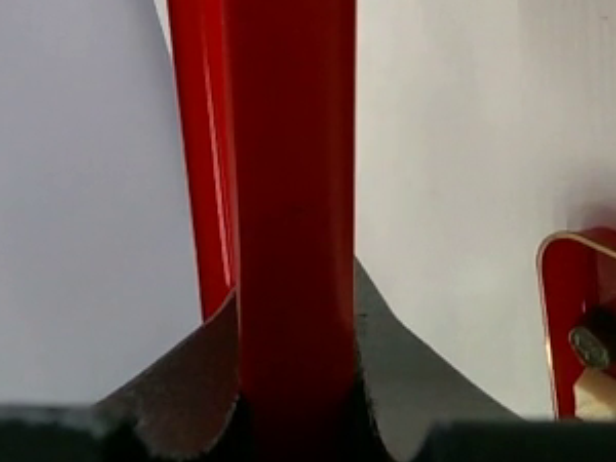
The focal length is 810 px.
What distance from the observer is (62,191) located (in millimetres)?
789

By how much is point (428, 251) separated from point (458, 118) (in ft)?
0.399

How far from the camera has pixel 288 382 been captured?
80 mm

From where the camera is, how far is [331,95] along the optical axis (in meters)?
0.067

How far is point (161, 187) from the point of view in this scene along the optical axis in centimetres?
84.9

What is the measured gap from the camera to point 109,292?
874 mm

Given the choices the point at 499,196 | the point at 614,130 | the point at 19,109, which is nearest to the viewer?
the point at 614,130

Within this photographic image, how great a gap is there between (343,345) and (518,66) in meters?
0.298

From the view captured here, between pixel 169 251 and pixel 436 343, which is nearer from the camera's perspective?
pixel 436 343

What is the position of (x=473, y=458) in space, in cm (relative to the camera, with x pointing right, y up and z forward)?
(0.7, -0.9, 3.4)

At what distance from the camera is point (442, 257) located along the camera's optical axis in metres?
0.494

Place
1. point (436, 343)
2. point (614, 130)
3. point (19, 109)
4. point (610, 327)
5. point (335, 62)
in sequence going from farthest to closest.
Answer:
point (19, 109) > point (436, 343) > point (610, 327) > point (614, 130) > point (335, 62)

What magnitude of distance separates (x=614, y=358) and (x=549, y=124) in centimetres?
11.3

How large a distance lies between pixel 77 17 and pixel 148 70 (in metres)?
0.091

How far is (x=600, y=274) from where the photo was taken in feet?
1.214

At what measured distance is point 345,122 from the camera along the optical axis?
7.0cm

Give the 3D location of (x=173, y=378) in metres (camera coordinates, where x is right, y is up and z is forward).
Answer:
(-0.014, -0.015, 0.084)

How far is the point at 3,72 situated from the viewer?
703 millimetres

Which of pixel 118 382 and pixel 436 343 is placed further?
pixel 118 382

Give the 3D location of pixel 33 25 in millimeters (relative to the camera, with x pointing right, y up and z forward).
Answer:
(-243, 182, 700)

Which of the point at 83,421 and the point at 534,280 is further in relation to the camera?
the point at 534,280

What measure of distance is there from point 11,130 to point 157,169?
6.21 inches
